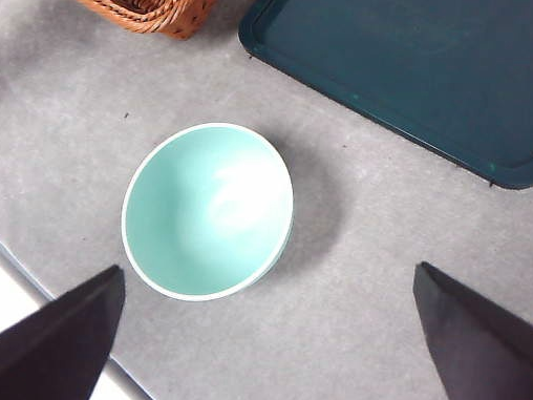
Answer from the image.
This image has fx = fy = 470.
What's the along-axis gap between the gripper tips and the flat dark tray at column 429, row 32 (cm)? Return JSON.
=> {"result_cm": 27.6}
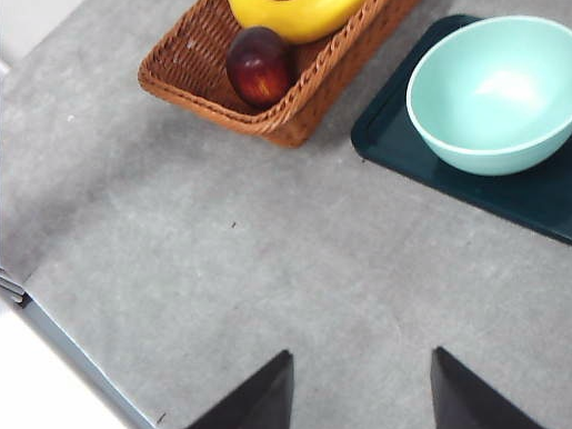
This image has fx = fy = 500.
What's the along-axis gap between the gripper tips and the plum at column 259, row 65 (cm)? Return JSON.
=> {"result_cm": 34.3}
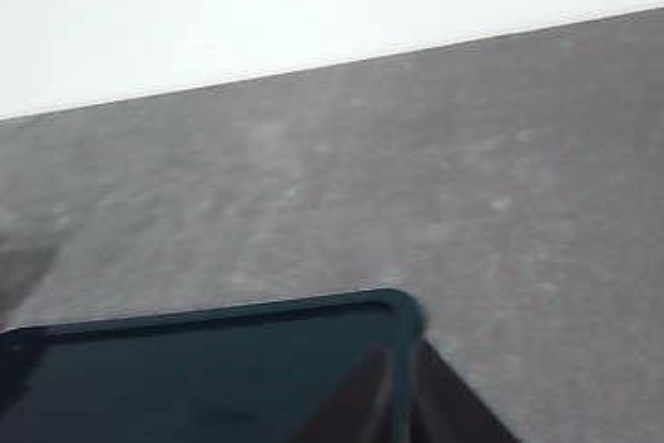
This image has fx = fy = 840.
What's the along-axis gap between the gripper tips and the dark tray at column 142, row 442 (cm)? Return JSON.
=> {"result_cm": 22.5}
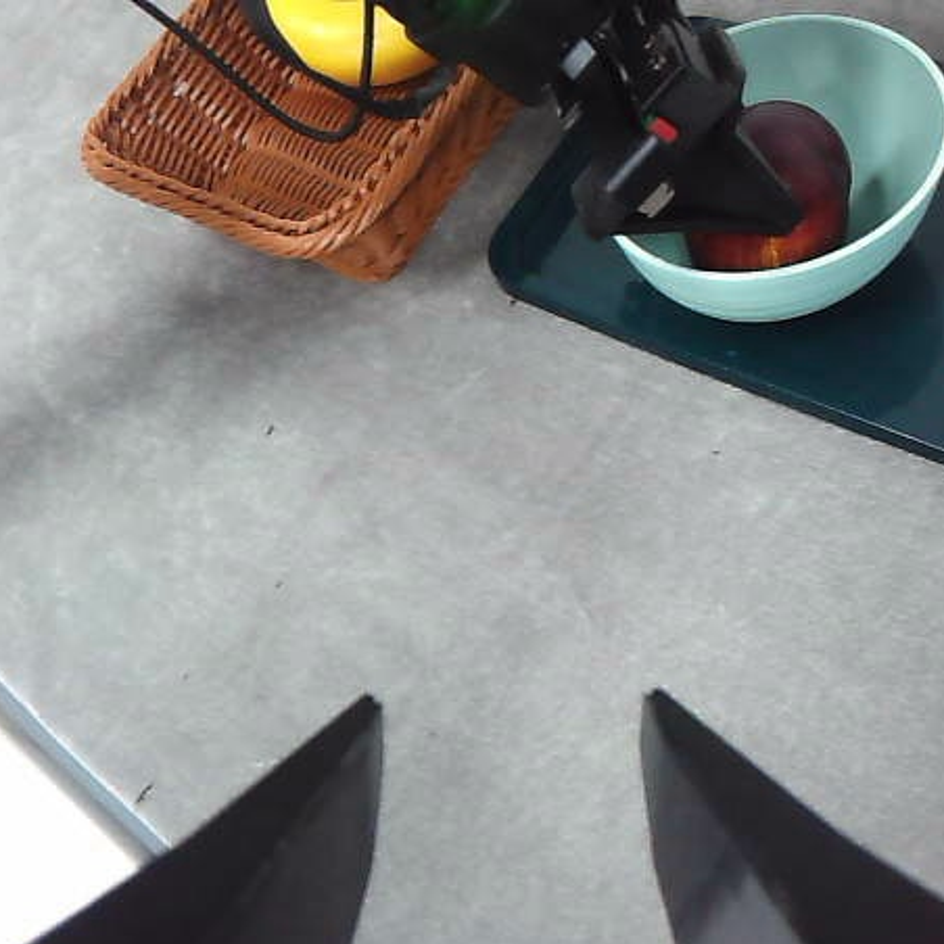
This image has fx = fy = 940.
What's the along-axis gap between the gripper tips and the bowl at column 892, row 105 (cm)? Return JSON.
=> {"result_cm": 25.8}
